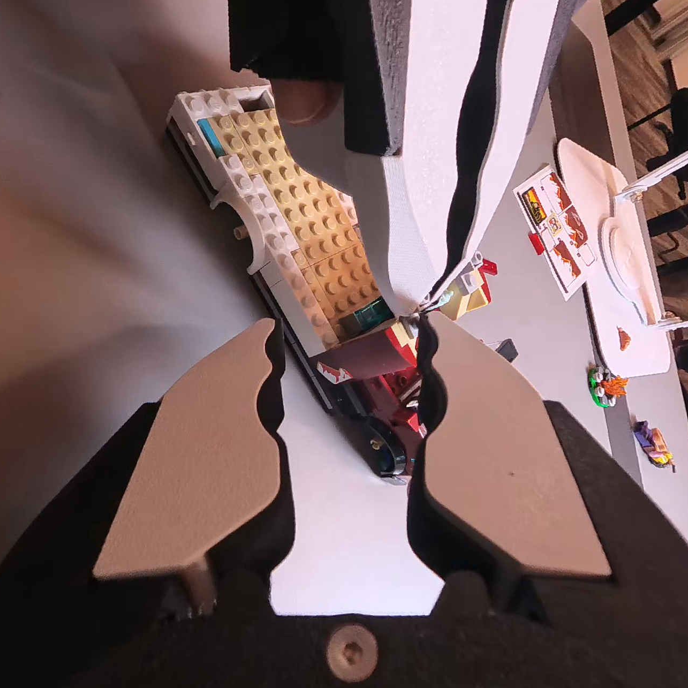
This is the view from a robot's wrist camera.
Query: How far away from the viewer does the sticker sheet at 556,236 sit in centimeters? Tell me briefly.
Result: Close to 35.3 centimetres.
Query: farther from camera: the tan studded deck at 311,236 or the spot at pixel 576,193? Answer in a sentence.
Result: The spot at pixel 576,193 is the farther one.
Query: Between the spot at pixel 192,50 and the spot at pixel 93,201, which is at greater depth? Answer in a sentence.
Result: I'd go with the spot at pixel 192,50.
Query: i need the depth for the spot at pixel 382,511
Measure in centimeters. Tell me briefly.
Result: About 19.4 centimetres from the camera.
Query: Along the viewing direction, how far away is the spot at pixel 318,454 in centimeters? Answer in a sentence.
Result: The depth is 18.1 centimetres.
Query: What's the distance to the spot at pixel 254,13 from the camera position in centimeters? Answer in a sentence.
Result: The camera is 9.4 centimetres from the spot at pixel 254,13.
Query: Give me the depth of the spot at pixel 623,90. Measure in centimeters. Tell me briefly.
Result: Somewhere near 314.1 centimetres.
